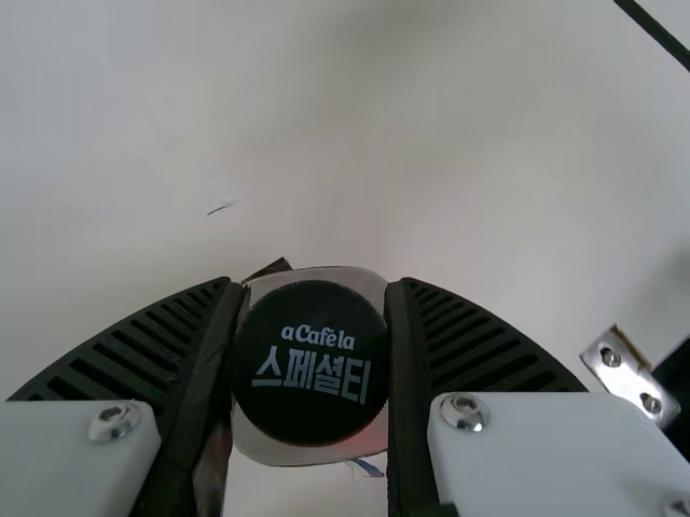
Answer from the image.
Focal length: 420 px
Please give distance of the coffee bottle at pixel 311,367 from the point at 229,157. Report lengths in cm. Leave out the unit. -> 25.8
Is it the case that the coffee bottle at pixel 311,367 is closer to the camera than the point at 413,32? Answer yes or no. -> yes
I need to know which is nearer the camera, the point at 403,205 or the point at 628,37. -> point at 403,205
Distance of the point at 415,164 from camera < 60 centimeters? Answer yes or no. -> yes
